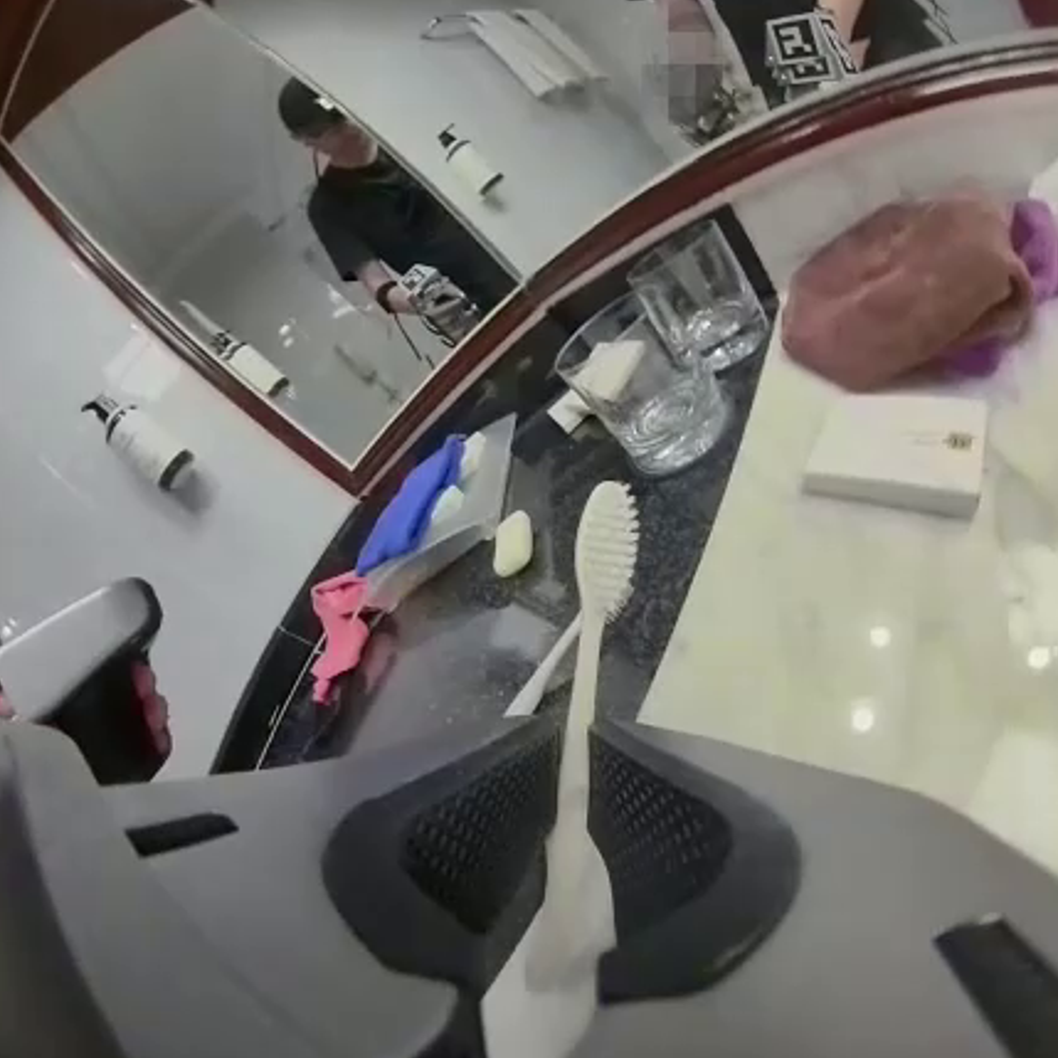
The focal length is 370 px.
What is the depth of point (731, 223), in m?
0.229
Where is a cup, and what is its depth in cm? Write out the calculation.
Position in the image: (649, 388)
Endpoints: (603, 423), (690, 351)
Size in pixels = √((690 - 603)² + (423 - 351)²) = 113 px
Real size ≈ 6.7 cm
Depth = focal length · real size / size in pixels = 370 · 6.7 / 113 = 21.9 cm
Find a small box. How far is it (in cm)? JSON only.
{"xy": [884, 450], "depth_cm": 12.4}
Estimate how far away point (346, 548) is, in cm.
51.5
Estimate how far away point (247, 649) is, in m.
0.424
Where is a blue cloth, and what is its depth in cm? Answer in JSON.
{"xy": [403, 524], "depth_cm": 33.8}
